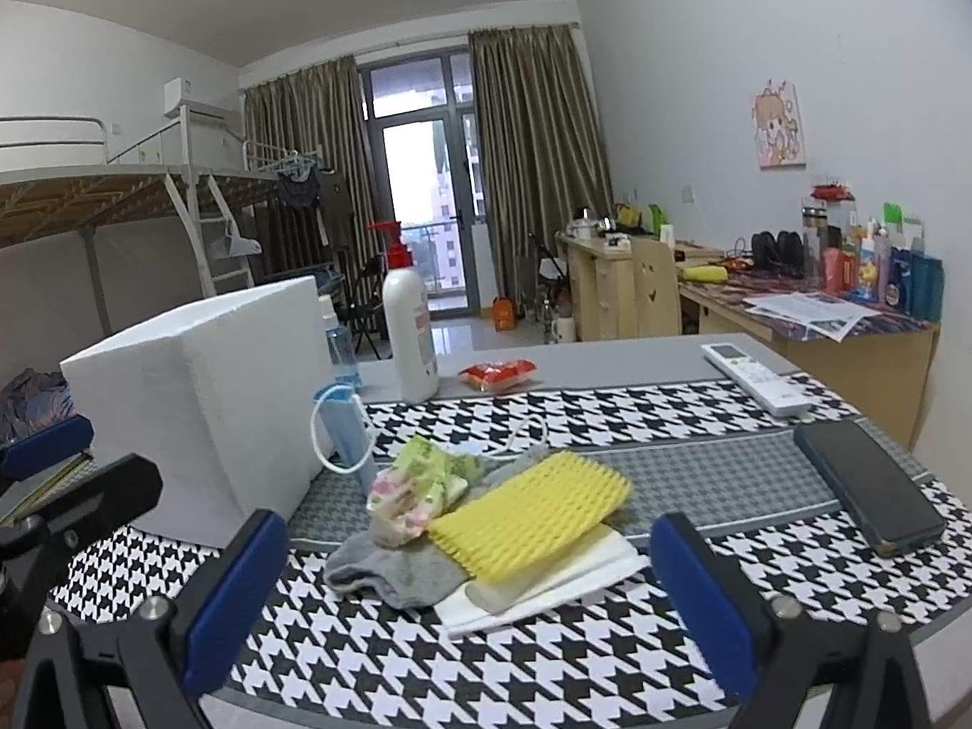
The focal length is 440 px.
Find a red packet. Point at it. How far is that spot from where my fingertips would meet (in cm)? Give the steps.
Where the fingertips would meet: at (471, 510), depth ≈ 12.9 cm
Red packet: at (497, 373), depth ≈ 47.6 cm
Ahead = object depth - fingertip depth = 47.6 - 12.9 = 34.7 cm
Right of the fingertips ≈ 3.0 cm
Down from the fingertips ≈ -5.5 cm
Straight-line distance = √(ahead² + right² + down²) = √(34.7² + 3.0² + (-5.5)²) = 35.3 cm
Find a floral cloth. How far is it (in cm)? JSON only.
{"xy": [418, 489], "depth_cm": 26.6}
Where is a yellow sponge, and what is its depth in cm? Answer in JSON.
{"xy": [532, 514], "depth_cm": 24.1}
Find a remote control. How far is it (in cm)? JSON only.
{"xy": [756, 379], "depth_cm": 38.0}
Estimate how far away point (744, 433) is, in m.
0.331
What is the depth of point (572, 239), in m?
2.752
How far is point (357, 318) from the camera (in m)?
3.274
